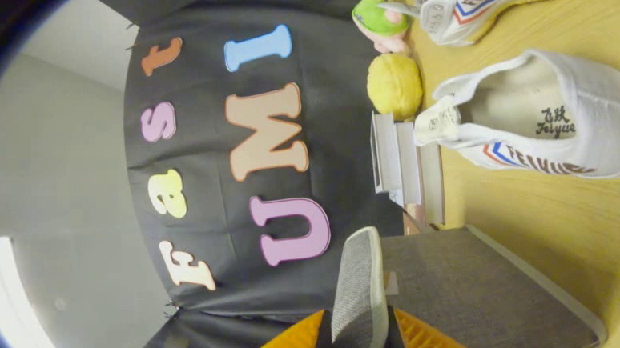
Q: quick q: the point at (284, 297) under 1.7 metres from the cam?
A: Yes.
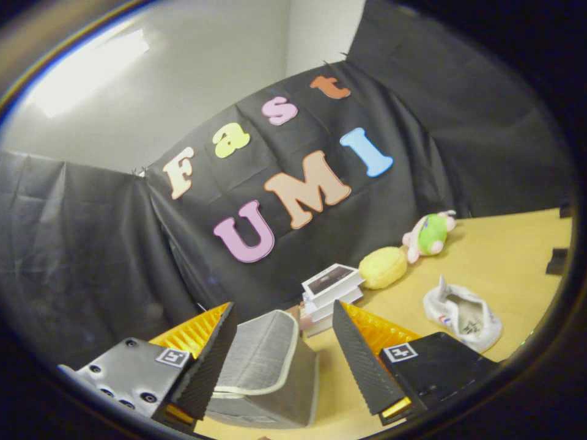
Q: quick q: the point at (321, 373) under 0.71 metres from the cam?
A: Yes.
